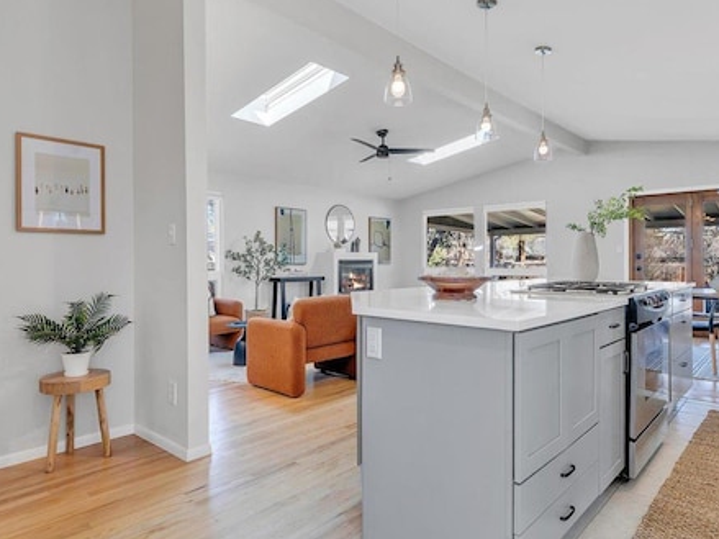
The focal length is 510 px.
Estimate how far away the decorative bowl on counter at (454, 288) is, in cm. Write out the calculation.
Opposite edges: (419, 279), (488, 280)
Physical size ≈ 28.6 cm
Apparent size = √((488 - 419)² + (280 - 279)²) = 69 px
Distance = focal length · physical size / apparent size = 510 · 28.6 / 69 = 211.4 cm
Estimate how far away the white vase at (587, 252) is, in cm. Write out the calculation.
Opposite edges: (586, 230), (586, 280)
Physical size ≈ 29.8 cm
Apparent size = 280 - 230 = 50 px
Distance = focal length · physical size / apparent size = 510 · 29.8 / 50 = 304.0 cm
